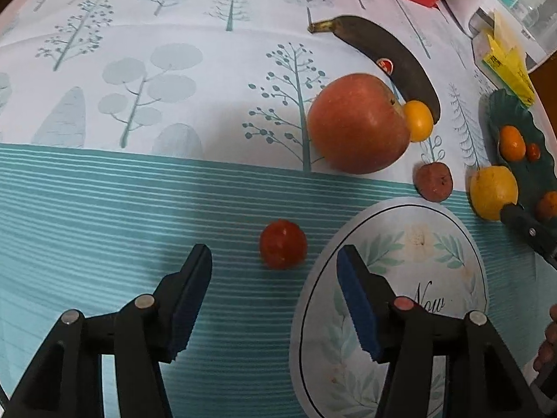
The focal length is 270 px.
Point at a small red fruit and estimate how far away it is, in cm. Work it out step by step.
Position in the image: (283, 240)
Edges: (283, 219), (283, 269)
Size in pixels = 269 - 219 = 50 px
Real size ≈ 2.7 cm
Distance from the camera = focal length * real size / size in pixels = 270 * 2.7 / 50 = 14.6 cm
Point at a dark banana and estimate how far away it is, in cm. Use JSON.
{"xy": [360, 32], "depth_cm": 21.8}
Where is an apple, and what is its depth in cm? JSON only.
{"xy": [358, 127], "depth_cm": 14.1}
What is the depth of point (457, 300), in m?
0.170
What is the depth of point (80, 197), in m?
0.141
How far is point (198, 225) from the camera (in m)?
0.153
